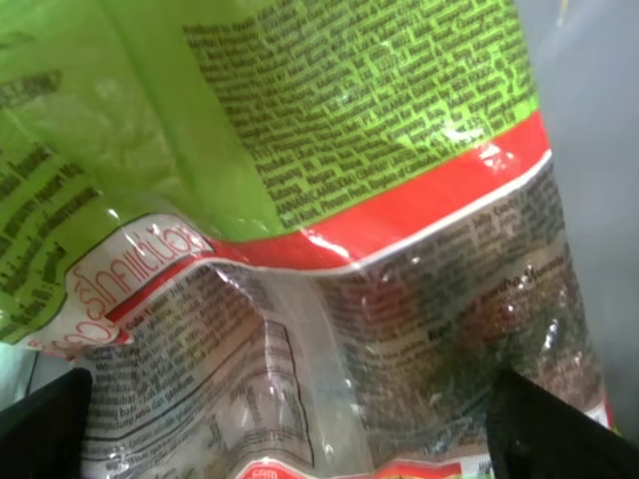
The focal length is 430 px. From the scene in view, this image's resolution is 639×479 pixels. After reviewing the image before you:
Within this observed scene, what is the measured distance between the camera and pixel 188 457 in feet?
0.286

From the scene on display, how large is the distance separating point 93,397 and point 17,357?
0.89 inches

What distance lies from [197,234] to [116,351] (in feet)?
0.094

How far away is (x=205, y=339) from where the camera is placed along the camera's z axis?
0.088 meters

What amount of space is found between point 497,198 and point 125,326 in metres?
0.076

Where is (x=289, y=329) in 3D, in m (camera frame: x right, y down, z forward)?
(-0.007, 0.019, 0.093)

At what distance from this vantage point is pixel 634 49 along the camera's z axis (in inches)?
4.95

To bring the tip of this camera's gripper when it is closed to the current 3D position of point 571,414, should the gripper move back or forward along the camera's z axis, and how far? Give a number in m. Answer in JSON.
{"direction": "back", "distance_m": 0.024}

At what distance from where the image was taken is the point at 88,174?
8.0cm

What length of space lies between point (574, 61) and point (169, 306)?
0.127 meters

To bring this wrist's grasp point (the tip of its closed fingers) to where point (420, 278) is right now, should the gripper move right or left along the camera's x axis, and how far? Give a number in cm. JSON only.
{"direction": "right", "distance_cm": 2.8}

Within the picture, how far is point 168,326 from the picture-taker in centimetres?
8.5

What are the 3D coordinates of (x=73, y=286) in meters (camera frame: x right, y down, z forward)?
(-0.047, 0.009, 0.079)

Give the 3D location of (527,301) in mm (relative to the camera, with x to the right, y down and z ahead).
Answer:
(42, 13, 90)

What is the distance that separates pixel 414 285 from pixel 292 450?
45 millimetres

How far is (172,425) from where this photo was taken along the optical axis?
85mm

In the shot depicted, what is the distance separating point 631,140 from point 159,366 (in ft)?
0.471

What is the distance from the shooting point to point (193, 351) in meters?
0.087

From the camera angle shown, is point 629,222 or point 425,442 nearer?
point 425,442

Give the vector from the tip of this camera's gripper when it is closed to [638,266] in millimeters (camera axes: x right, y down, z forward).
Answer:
(107, -26, 46)

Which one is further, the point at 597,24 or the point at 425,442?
the point at 597,24

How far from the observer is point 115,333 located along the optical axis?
0.082 meters

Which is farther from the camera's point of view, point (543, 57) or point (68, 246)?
point (543, 57)

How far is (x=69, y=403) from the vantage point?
7.9 centimetres

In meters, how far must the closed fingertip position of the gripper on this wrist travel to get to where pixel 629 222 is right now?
0.119
